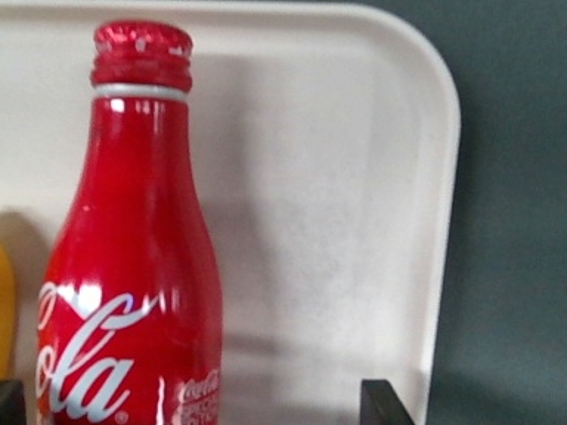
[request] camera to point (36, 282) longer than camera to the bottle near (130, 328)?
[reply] Yes.
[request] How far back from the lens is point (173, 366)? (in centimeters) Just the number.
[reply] 13.7
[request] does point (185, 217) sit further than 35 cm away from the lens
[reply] No.
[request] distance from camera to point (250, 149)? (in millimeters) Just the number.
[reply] 187
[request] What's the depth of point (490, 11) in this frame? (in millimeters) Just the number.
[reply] 179
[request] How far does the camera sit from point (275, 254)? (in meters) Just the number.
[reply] 0.188
